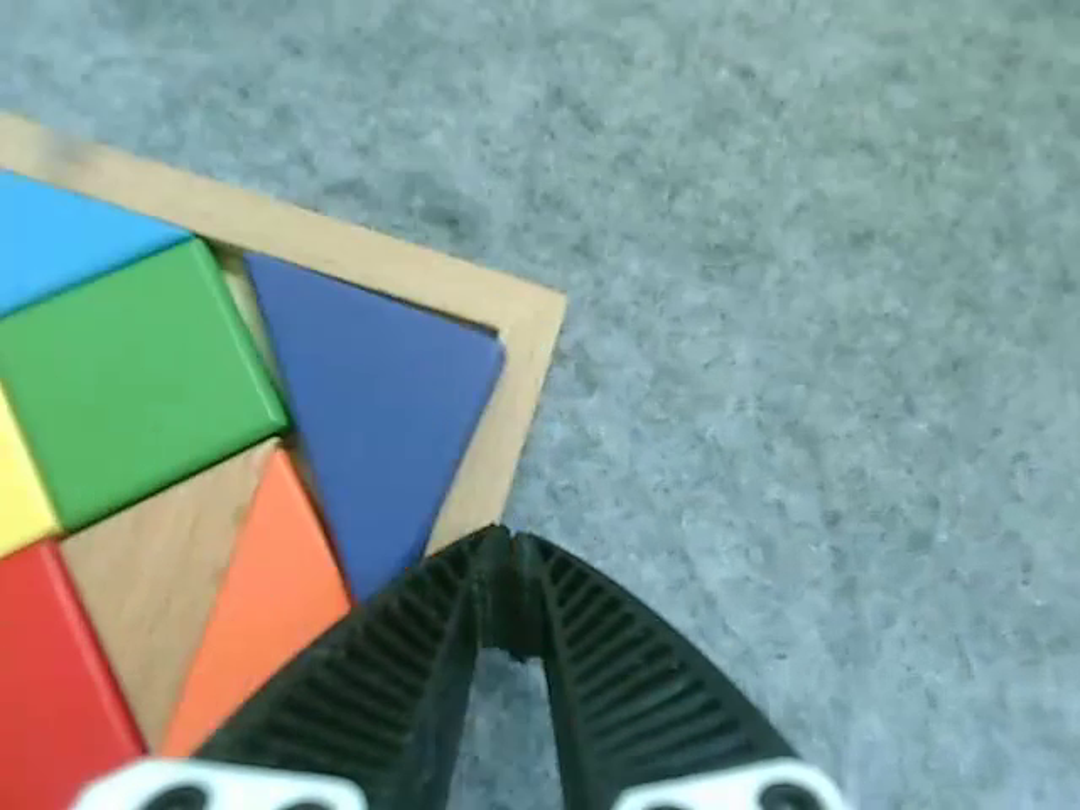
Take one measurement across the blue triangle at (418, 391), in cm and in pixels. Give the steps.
Physical span ≈ 3.3 cm
Opposite edges: (298, 429), (499, 367)
Apparent span = √((499 - 298)² + (429 - 367)²) = 210 px
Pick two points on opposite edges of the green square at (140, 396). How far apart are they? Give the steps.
Physical span ≈ 3.4 cm
Opposite edges: (89, 284), (178, 479)
Apparent span = √((178 - 89)² + (479 - 284)²) = 214 px
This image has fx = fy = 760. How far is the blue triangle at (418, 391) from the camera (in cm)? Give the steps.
Depth = focal length · physical span / apparent span = 760 · 3.3 / 210 = 11.9 cm
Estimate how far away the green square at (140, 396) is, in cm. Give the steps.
Depth = focal length · physical span / apparent span = 760 · 3.4 / 214 = 12.1 cm
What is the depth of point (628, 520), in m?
0.132
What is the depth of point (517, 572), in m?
0.112
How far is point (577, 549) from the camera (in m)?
0.130
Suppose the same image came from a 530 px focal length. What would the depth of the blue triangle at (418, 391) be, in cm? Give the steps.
Depth = focal length · physical span / apparent span = 530 · 3.3 / 210 = 8.3 cm
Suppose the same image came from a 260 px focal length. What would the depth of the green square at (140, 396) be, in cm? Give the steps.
Depth = focal length · physical span / apparent span = 260 · 3.4 / 214 = 4.1 cm
